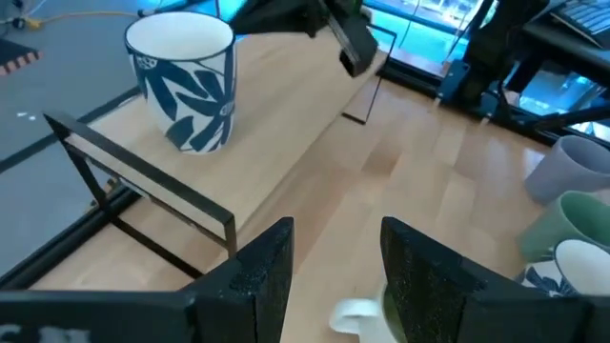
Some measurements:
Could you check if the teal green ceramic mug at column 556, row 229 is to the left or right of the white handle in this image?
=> right
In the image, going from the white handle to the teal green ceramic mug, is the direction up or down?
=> up
